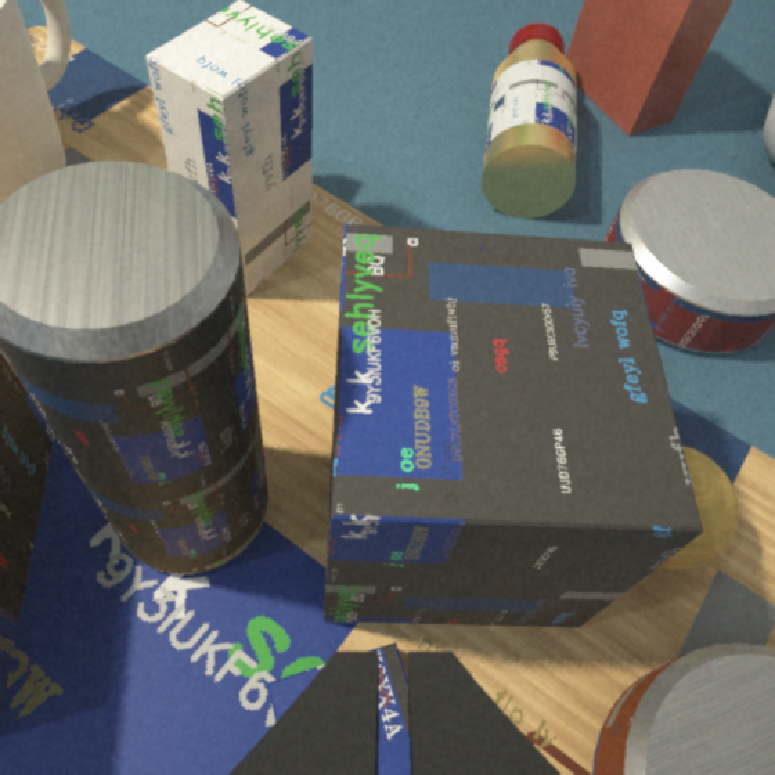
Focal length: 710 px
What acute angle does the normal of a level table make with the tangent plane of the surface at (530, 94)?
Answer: ~75°
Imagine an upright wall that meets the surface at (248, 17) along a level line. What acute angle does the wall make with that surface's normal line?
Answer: ~0°
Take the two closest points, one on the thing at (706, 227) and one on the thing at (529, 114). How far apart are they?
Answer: ~2.3 cm
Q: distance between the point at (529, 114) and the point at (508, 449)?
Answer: ~20.9 cm
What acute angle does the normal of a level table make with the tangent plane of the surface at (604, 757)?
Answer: ~0°
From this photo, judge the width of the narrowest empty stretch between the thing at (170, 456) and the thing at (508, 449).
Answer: ~2.1 cm
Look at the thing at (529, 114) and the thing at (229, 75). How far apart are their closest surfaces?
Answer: ~8.2 cm
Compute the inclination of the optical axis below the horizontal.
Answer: ~57°
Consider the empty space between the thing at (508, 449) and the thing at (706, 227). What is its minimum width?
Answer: ~5.8 cm
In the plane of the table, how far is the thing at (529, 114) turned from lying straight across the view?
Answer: ~81°
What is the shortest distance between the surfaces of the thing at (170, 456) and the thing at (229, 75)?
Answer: ~6.9 cm
